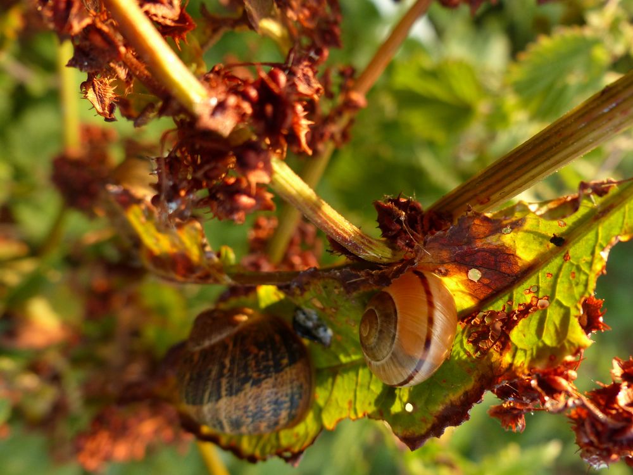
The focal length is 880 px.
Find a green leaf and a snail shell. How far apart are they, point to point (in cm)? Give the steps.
Green leaf: pixel (166, 241), depth ≈ 17.1 cm
Snail shell: pixel (244, 373), depth ≈ 16.7 cm
Offset across the image ≈ 2.9 cm
Depth offset = 17.1 - 16.7 = 0.4 cm
Straight-line distance = √(offset across the image² + depth offset²) = √(2.9² + 0.4²) = 2.9 cm
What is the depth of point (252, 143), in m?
0.13
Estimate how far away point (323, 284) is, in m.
0.16
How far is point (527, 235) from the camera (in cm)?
14.7
